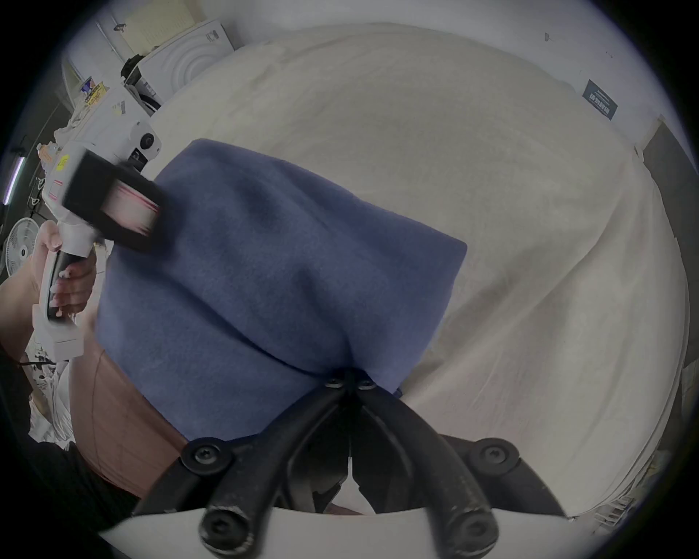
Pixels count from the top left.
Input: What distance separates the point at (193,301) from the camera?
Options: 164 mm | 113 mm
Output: 113 mm
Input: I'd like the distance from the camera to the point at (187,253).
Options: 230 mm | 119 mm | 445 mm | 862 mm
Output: 119 mm
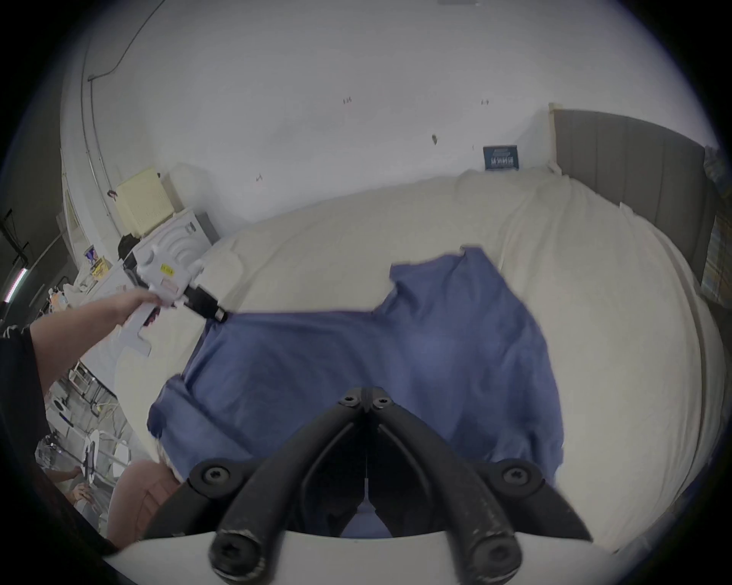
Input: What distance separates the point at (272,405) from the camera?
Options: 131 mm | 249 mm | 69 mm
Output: 249 mm
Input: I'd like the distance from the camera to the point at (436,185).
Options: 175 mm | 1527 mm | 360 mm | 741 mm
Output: 741 mm
